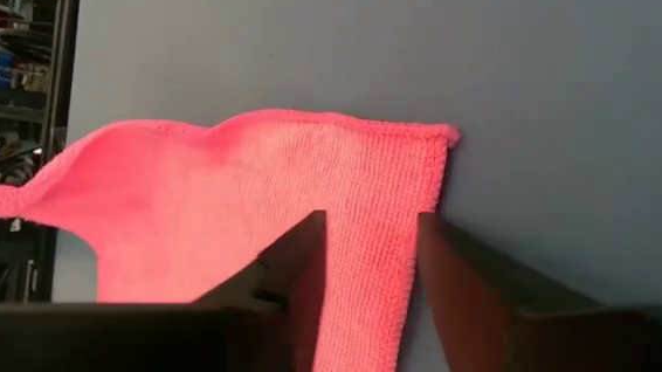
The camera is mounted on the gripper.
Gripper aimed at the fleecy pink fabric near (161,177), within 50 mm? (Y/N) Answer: N
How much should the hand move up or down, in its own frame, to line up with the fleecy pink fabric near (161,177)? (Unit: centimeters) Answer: down by 2.6 cm
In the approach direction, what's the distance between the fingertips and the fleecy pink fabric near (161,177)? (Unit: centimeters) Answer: 9.9 cm
